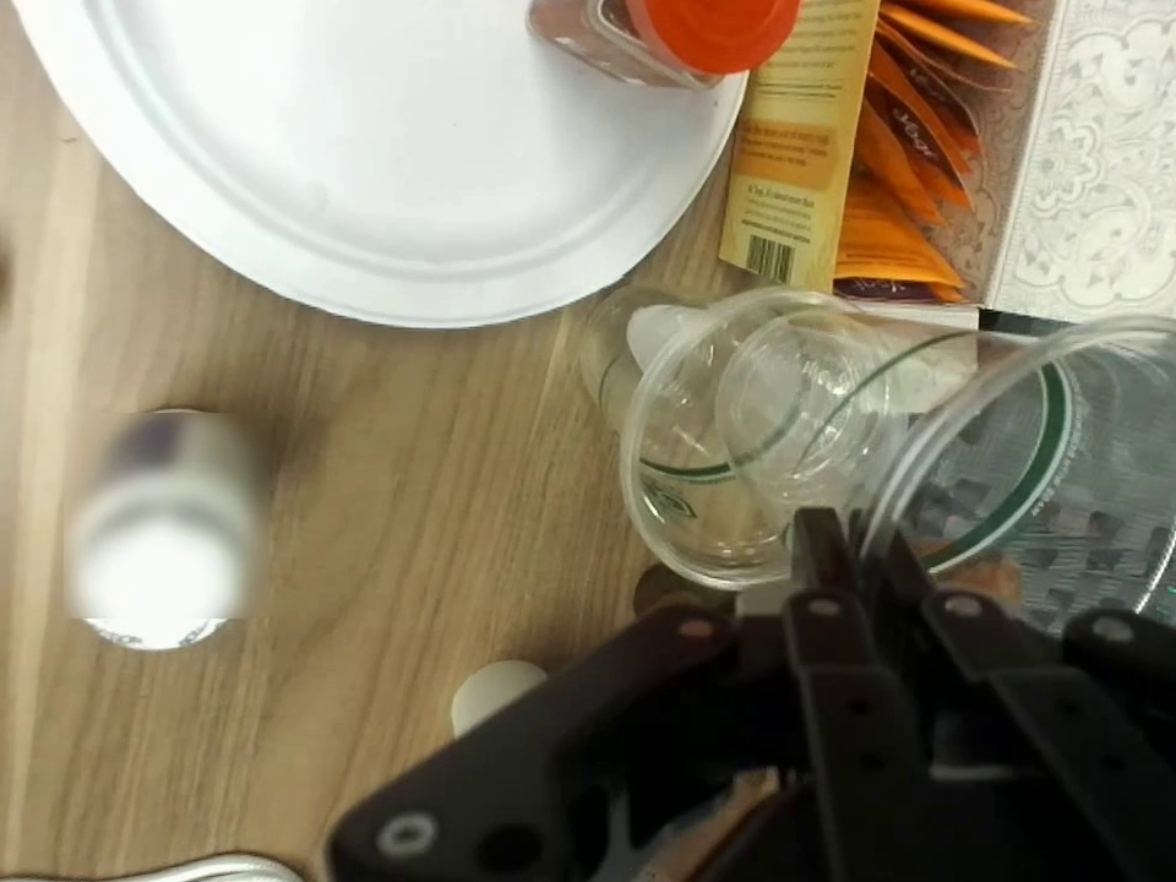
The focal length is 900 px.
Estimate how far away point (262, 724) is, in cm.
35.8
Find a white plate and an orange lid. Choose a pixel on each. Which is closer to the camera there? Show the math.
White plate: pixel (403, 163), depth: about 30.1 cm
Orange lid: pixel (719, 34), depth: about 22.1 cm
Depths: 22.1 < 30.1
Closer to the camera: orange lid
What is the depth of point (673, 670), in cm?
11.0
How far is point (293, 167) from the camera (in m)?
0.287
